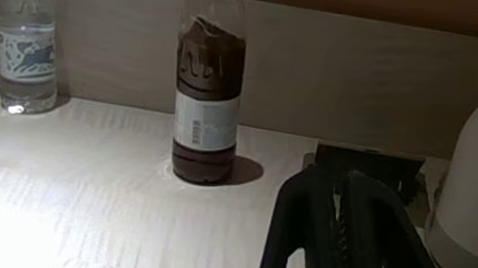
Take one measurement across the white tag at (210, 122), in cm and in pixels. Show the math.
Real span: about 5.9 cm
Edges: (175, 119), (236, 125)
Span in the image = sqrt((236 - 175)^2 + (125 - 119)^2) = 61 px
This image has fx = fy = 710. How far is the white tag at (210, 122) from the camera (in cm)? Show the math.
Distance from the camera = focal length * real span / span in the image = 710 * 5.9 / 61 = 68.7 cm
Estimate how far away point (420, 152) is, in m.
0.834
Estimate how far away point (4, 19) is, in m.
0.751
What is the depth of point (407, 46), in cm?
77.7
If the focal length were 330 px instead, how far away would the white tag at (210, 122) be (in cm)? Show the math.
Distance from the camera = focal length * real span / span in the image = 330 * 5.9 / 61 = 31.9 cm
